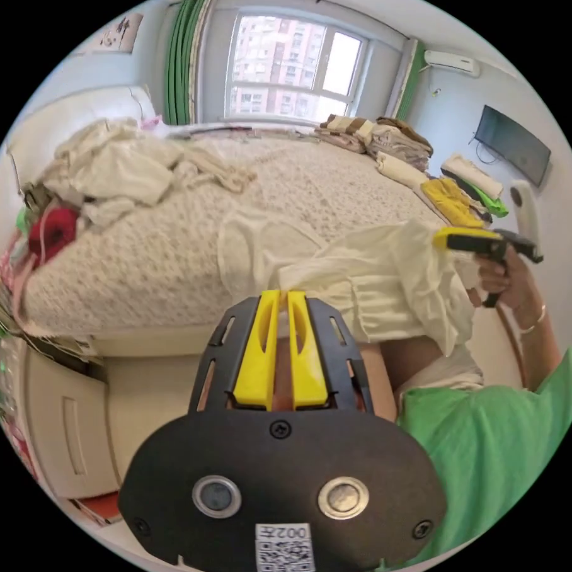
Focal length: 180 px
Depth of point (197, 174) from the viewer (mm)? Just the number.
361
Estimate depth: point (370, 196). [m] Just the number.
0.495
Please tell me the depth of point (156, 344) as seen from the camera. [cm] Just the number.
50.1
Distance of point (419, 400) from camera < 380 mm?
yes
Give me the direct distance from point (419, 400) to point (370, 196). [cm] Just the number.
56.0
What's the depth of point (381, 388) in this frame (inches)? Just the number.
8.9
